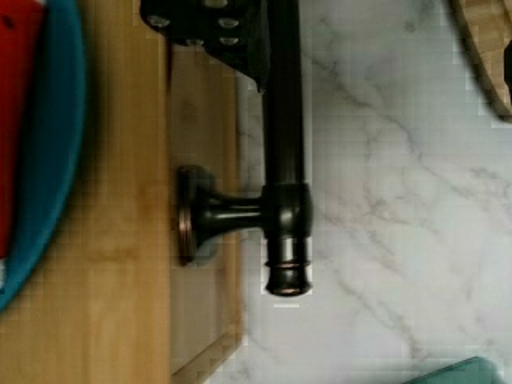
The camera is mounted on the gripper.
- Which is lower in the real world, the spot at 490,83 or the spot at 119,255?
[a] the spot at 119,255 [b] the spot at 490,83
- b
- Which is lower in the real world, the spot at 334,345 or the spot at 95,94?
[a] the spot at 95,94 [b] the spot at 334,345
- b
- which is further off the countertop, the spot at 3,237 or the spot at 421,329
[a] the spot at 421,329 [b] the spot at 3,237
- b
